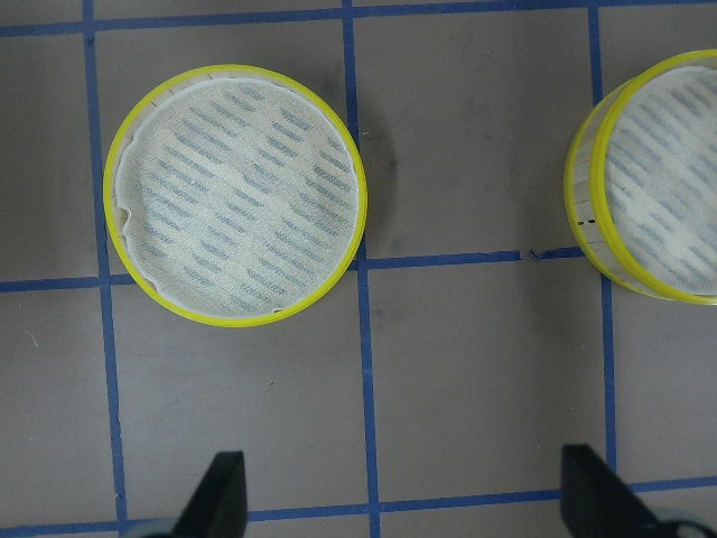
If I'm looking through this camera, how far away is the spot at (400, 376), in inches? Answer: 19.8 in.
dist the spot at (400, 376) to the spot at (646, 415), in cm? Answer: Roughly 25.0 cm in a straight line.
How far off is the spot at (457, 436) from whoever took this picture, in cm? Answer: Maybe 50.8 cm.
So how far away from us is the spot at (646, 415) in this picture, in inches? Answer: The spot at (646, 415) sits about 20.2 in away.
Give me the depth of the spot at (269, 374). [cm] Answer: That's 50.0 cm.
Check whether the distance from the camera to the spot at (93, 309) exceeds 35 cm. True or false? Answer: True
